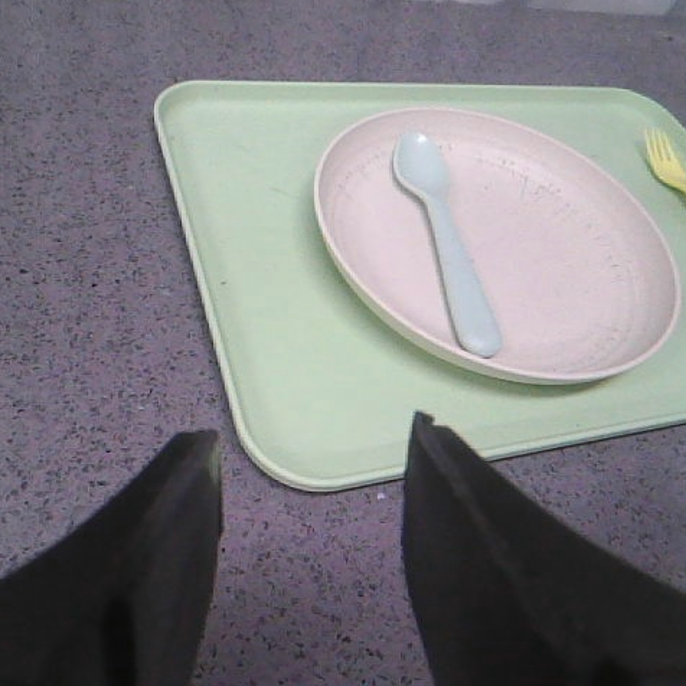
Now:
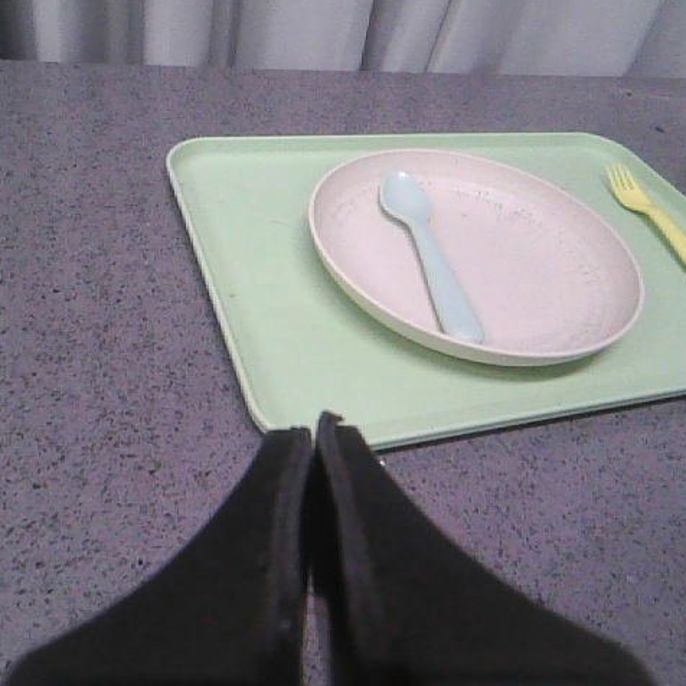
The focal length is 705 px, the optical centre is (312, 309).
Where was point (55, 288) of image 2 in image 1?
[22, 268]
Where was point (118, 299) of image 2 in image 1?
[94, 283]
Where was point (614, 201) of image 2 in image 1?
[650, 174]
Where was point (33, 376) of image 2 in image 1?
out of view
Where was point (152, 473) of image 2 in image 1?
hidden
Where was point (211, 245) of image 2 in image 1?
[201, 218]
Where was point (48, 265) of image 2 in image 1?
[14, 238]
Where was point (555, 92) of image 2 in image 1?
[591, 34]
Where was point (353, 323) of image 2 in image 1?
[357, 320]
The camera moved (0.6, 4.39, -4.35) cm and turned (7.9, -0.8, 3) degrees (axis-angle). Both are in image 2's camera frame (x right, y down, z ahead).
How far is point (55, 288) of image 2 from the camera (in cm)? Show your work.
Same point in image 1: (22, 268)
Lens distortion: small
With the camera's turn undone = (22, 268) rotated by (-7.9, 0.8, -3) degrees = (33, 380)
Shift in y = 380 - 288 = 92 px
Pixels from centre = 380 - 309 = 71 px
Depth = (focal length * move down - pixels from centre * move ahead) / shift = (705 * 4.39 - 71 * (-4.35)) / 92 = (3094.95 - (-308.85)) / 92 = 3403.8 / 92 = 37.0 cm
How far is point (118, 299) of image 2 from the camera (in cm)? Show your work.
Same point in image 1: (94, 283)
Lens distortion: small
With the camera's turn undone = (94, 283) rotated by (-7.9, 0.8, -3) degrees = (105, 392)
Shift in y = 392 - 299 = 93 px
Pixels from centre = 392 - 309 = 83 px
Depth = (focal length * move down - pixels from centre * move ahead) / shift = (705 * 4.39 - 83 * (-4.35)) / 93 = (3094.95 - (-361.05)) / 93 = 3456 / 93 = 37.2 cm
